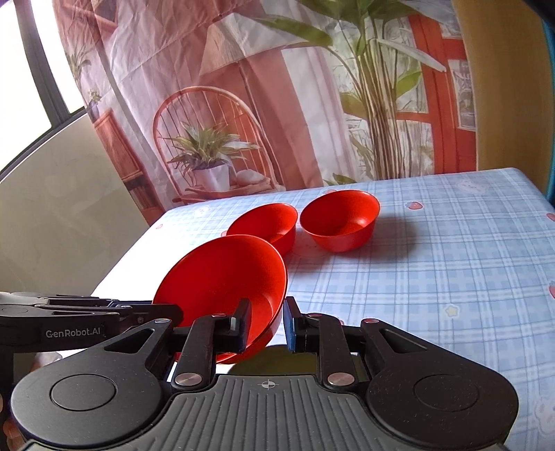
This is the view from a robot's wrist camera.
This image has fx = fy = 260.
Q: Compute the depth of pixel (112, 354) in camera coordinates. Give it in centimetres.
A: 6.1 cm.
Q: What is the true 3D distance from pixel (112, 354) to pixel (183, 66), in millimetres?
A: 746 mm.
